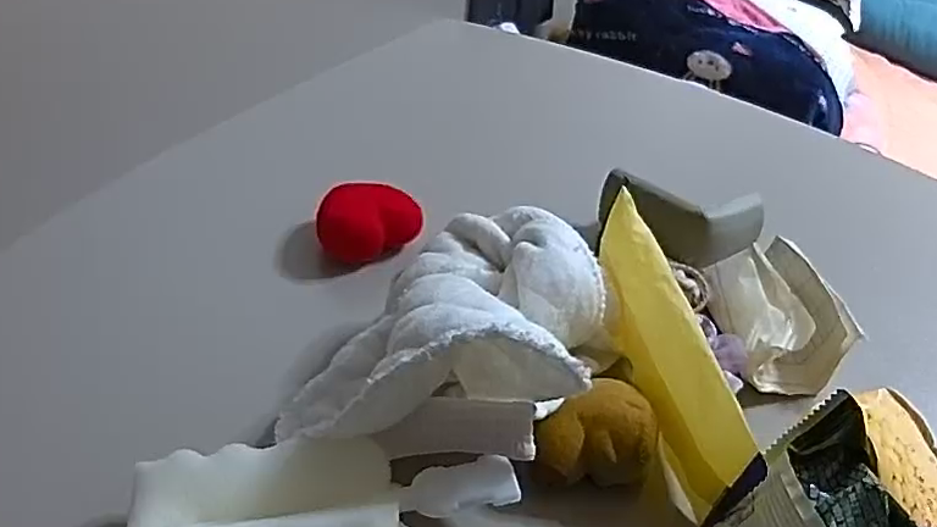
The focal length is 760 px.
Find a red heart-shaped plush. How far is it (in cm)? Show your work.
Position in the image: (366, 223)
Edges: (315, 223), (422, 223)
Size in pixels = 422 - 315 = 107 px
True size ≈ 4.8 cm
Depth = focal length * true size / size in pixels = 760 * 4.8 / 107 = 34.1 cm
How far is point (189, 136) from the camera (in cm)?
41.6
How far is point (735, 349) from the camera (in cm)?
28.3
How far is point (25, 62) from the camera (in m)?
0.289
